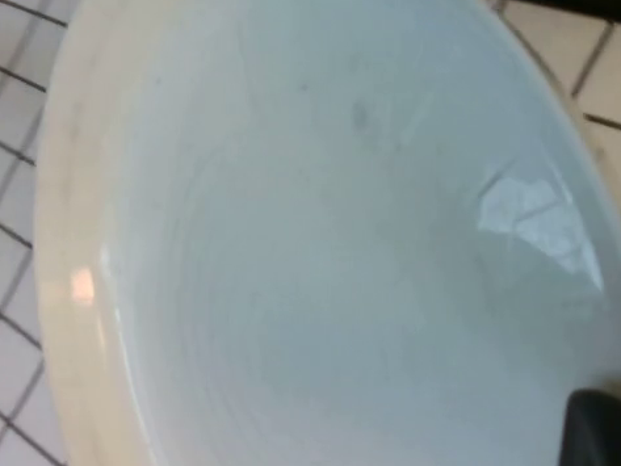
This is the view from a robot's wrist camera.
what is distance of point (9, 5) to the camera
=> 0.489 m
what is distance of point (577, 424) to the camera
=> 0.108 m
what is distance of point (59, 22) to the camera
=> 0.461 m
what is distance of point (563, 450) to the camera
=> 0.117 m
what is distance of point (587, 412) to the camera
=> 0.105 m
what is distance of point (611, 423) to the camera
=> 0.100 m
